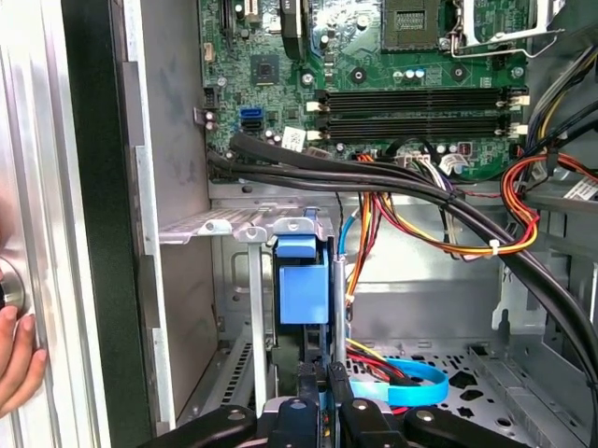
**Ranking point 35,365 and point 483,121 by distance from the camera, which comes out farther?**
point 35,365

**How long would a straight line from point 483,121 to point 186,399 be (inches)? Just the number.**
11.2

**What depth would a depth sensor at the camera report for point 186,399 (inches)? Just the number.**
9.1

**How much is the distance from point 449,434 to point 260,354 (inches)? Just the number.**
3.7

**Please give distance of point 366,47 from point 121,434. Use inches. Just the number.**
11.3

